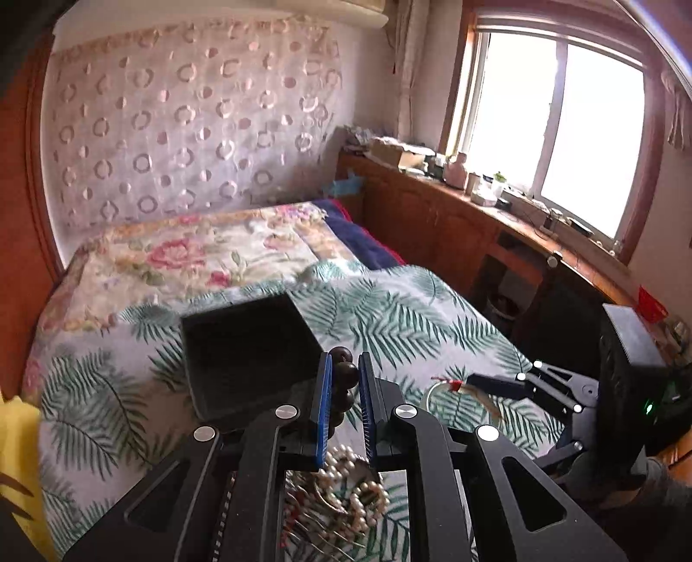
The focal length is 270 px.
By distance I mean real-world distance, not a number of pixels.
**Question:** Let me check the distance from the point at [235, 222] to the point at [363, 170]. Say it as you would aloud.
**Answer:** One thousand one hundred seven millimetres.

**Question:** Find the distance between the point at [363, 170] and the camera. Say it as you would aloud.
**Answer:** One thousand eight hundred fifty-five millimetres.

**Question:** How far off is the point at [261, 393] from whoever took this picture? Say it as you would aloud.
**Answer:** Two hundred thirty-eight millimetres.

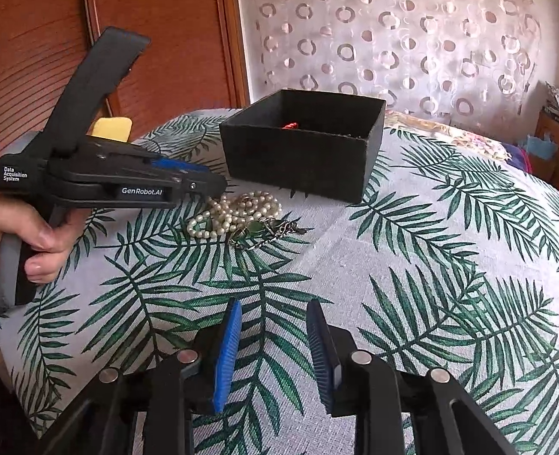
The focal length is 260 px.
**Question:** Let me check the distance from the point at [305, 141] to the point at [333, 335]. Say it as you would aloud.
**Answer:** One hundred forty-four millimetres.

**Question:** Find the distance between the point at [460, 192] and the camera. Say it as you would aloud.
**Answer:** Two hundred twelve millimetres.

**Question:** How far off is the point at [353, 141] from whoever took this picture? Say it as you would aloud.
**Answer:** One hundred seventy-one millimetres.

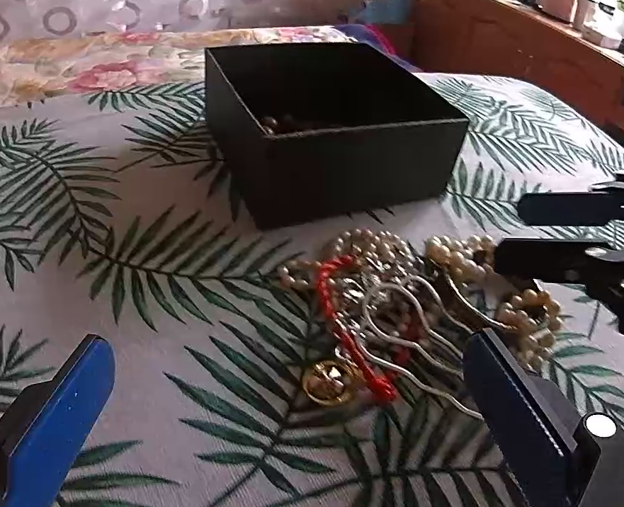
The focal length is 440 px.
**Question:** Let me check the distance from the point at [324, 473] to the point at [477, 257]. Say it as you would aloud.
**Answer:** One hundred thirty-one millimetres.

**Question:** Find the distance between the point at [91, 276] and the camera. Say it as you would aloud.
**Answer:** One hundred eighty-seven millimetres.

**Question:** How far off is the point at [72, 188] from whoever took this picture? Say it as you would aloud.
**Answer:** Two hundred thirty millimetres.

